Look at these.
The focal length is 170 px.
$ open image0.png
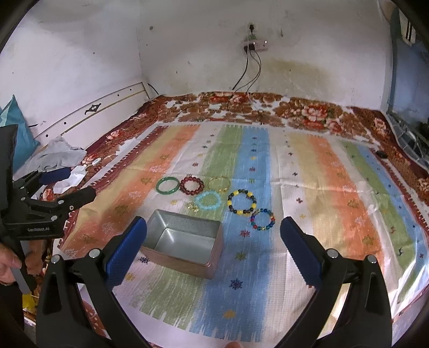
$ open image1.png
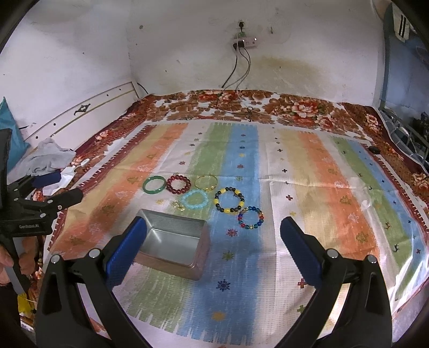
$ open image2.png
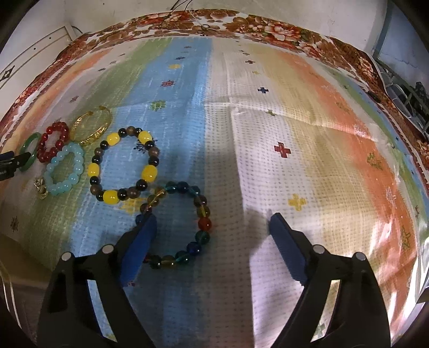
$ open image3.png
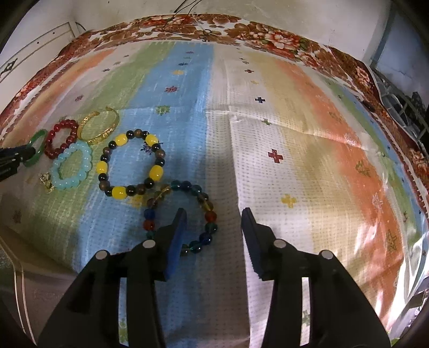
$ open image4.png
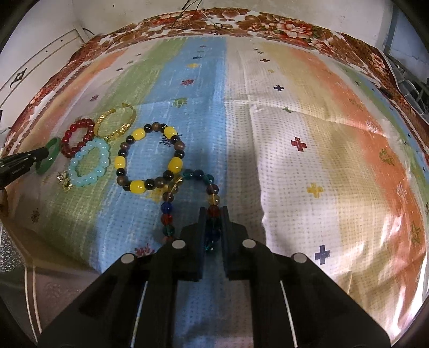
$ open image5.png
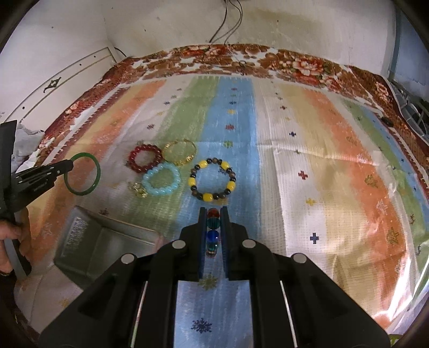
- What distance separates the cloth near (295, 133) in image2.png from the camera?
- 6.8 inches
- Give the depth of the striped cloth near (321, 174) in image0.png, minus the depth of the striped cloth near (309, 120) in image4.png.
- 11.4 inches
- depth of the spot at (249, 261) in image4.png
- 2.7 inches
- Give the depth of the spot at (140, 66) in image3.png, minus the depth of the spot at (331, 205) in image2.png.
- 6.2 inches
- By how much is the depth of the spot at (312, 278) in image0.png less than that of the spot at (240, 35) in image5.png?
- 26.5 inches
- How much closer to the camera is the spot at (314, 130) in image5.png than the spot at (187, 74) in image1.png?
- 30.2 inches
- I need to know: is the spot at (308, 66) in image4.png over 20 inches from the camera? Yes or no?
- no
